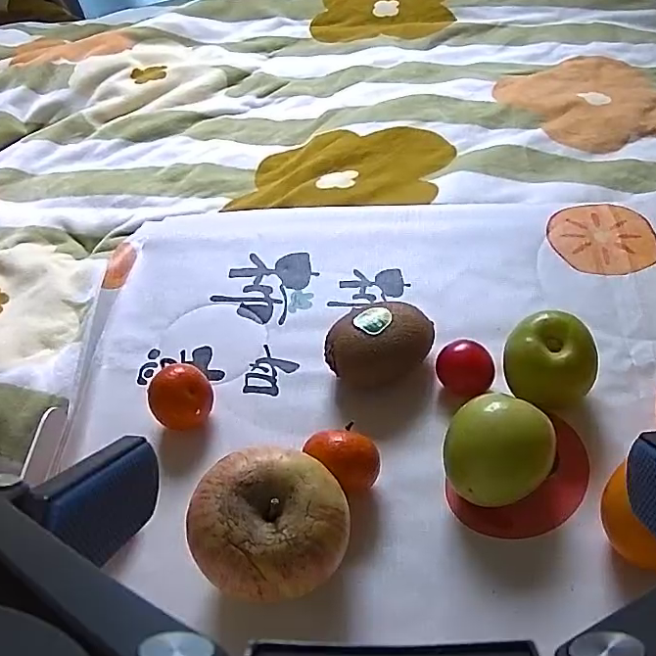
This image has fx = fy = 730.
Horizontally in the photo, is the path from the large pale apple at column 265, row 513 to the cherry tomato at column 466, row 367 to the right or to the left?

right

Is the kiwi to the right of the large pale apple or to the left of it, in the image?

right

Does the kiwi measure over 15cm across? Reply YES or NO.

NO

To reach the large pale apple in this image, which way should the cherry tomato at column 466, row 367 go vertically?

down

